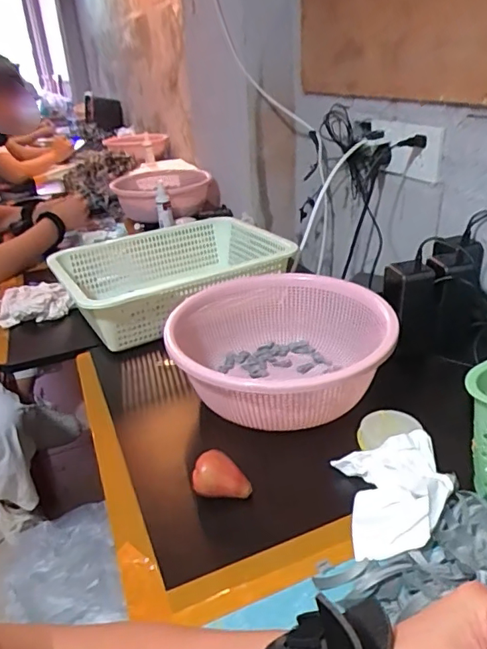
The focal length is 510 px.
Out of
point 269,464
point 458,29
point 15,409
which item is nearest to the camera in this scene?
point 269,464

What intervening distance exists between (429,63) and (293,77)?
1.369 ft

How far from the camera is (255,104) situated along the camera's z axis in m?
1.219

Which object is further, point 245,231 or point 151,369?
point 245,231

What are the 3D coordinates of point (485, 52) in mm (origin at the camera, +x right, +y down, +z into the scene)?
(341, -385, 719)

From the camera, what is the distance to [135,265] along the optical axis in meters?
1.019

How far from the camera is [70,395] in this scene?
1.716m

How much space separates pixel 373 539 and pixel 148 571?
20.9 cm

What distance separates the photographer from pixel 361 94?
100.0 cm

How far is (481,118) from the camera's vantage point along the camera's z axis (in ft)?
2.410

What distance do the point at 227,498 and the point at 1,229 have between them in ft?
3.440

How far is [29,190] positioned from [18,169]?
0.697ft

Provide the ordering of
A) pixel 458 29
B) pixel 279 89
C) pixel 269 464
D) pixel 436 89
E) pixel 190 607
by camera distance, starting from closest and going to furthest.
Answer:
1. pixel 190 607
2. pixel 269 464
3. pixel 458 29
4. pixel 436 89
5. pixel 279 89

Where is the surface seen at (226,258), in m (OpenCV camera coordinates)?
(-0.036, -0.141, 1.086)

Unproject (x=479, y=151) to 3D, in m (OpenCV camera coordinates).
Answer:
(0.349, -0.256, 0.753)

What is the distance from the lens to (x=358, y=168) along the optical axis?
3.516 feet

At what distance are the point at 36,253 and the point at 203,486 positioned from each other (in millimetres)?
771

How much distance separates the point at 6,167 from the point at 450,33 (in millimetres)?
1515

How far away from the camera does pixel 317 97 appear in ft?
3.763

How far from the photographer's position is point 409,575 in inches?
17.27

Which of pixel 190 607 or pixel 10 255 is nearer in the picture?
pixel 190 607

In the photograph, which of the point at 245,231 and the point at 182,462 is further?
the point at 245,231

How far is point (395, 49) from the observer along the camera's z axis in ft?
2.751
